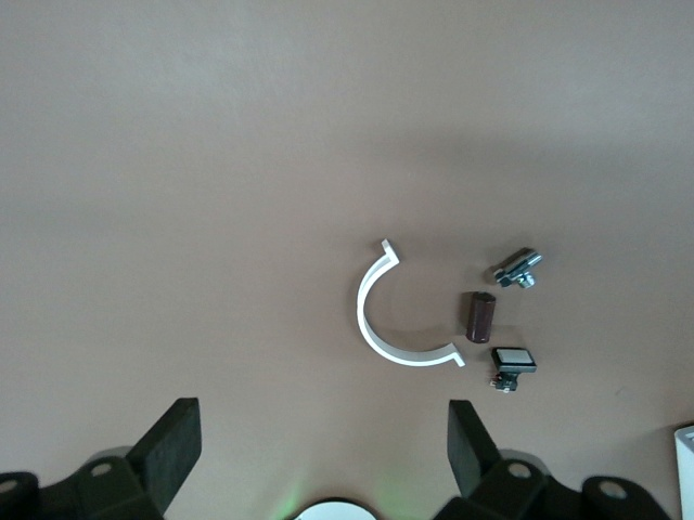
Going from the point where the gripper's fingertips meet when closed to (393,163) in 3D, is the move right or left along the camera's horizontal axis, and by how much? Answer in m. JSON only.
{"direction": "right", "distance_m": 0.059}

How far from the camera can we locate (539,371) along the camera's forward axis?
58.6 cm

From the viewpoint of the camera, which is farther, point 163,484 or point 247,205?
point 247,205

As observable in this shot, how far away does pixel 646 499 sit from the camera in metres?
0.09

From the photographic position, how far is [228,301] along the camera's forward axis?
54.8 cm

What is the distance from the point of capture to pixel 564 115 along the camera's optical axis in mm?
465

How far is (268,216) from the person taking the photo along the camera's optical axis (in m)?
0.51

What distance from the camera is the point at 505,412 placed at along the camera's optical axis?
61.1 cm

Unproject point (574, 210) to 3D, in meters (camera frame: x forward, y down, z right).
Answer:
(0.503, -0.065, 0.270)

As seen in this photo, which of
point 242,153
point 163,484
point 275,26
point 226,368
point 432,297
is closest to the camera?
point 163,484

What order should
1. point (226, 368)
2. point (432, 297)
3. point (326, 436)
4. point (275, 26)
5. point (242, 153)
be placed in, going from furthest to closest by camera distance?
point (326, 436), point (226, 368), point (432, 297), point (242, 153), point (275, 26)

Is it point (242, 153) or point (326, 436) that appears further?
point (326, 436)

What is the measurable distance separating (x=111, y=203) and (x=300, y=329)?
280mm

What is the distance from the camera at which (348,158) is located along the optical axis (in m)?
0.48

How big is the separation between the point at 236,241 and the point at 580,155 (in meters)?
0.42

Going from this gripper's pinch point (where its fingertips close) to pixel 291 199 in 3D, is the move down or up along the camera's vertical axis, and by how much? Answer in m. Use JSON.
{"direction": "up", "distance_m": 0.139}

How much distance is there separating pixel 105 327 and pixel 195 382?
0.465 feet

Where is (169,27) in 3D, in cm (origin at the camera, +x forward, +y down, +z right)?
(43.4, -24.7, -18.8)

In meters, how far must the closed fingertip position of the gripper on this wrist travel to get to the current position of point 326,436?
0.50

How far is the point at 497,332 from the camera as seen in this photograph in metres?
0.56

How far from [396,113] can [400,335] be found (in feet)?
0.93

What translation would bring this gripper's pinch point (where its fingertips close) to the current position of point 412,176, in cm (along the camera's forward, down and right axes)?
(32.5, -16.5, 8.3)

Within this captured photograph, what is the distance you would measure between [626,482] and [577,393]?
580 millimetres

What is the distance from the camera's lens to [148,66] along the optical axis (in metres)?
0.45

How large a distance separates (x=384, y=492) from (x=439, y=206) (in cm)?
46.9

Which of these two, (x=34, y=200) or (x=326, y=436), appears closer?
(x=34, y=200)

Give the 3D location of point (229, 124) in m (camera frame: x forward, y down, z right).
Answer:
(0.469, -0.157, -0.135)
